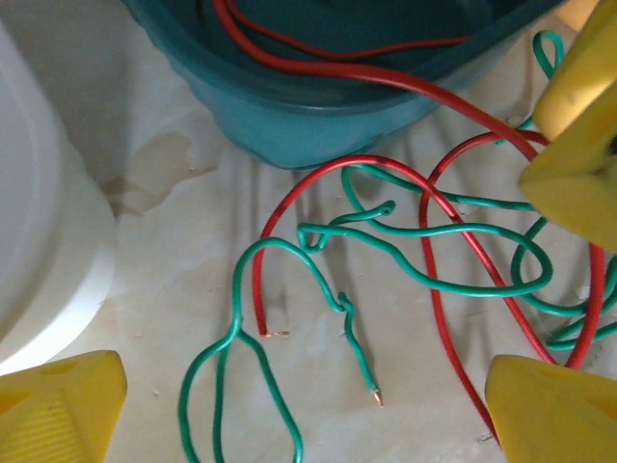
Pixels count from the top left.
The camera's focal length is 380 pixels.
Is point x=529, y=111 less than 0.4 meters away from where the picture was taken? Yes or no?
Yes.
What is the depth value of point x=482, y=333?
About 0.142 meters.
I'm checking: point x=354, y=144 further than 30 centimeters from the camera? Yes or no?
No.
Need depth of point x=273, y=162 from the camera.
About 0.148 meters.
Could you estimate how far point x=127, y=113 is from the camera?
About 0.159 meters.
